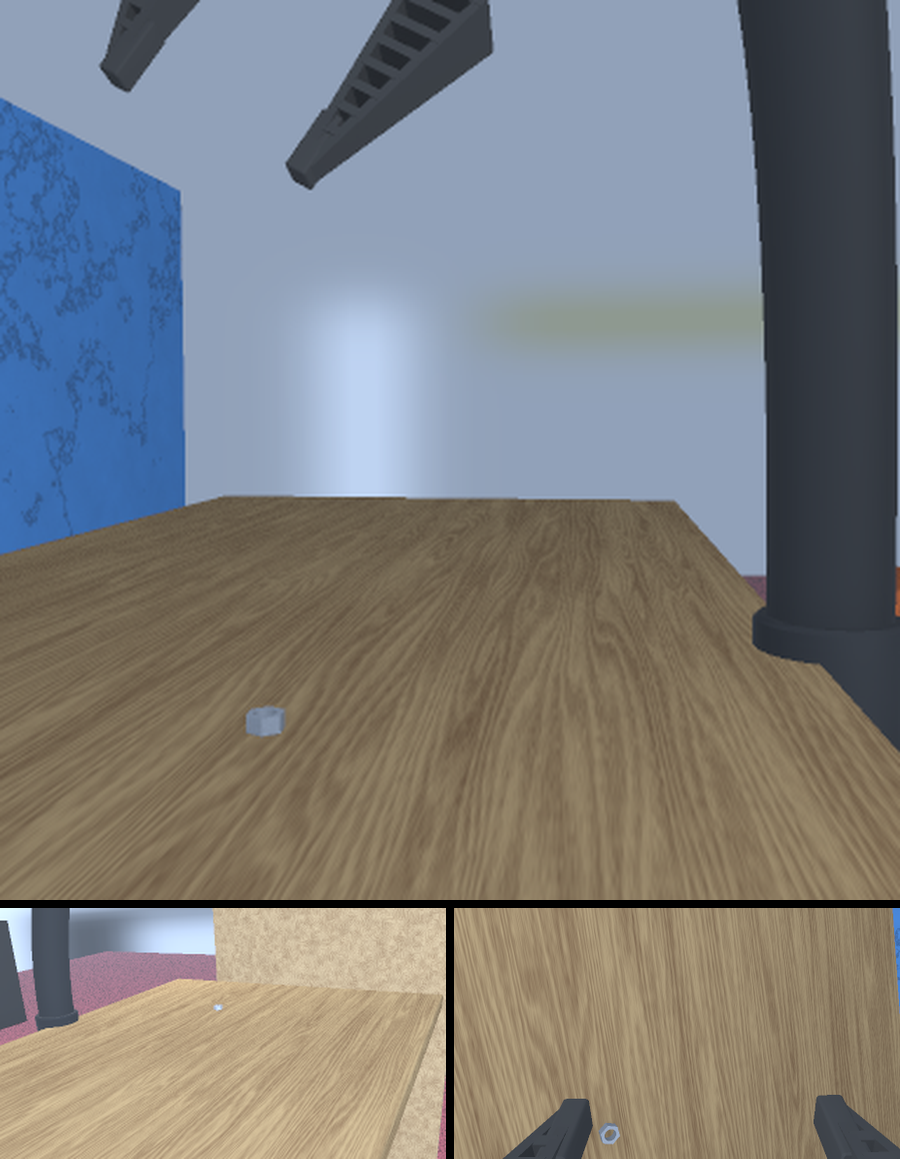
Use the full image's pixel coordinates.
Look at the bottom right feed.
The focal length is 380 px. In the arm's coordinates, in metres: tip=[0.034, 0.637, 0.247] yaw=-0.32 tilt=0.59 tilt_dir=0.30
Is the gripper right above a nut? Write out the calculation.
Nut: at (613, 1136)
Where the gripper would land: (566, 1017)
Offset right in the picture ≈ 0.036 m
Offset up in the picture ≈ -0.113 m
Picture right, in the arm's axes = (cos(yaw), sin(yaw)) = (cos(-0.32), sin(-0.32)) = (0.949, -0.315)
Picture up, in the arm's axes = (-sin(yaw), cos(yaw)) = (0.315, 0.949)
Move = offset right * picture right + offset up * picture up = 0.036 * (0.949, -0.315) + (-0.113) * (0.315, 0.949) = (-0.001, -0.119) m
New position = tip + move = (0.034, 0.637) + (-0.001, -0.119) = (0.033, 0.518) m
Distance to move = sqrt((-0.001)^2 + (-0.119)^2) = 0.119 m
Lined up (within 0.02 m)? 0.119 >= 0.02, so no
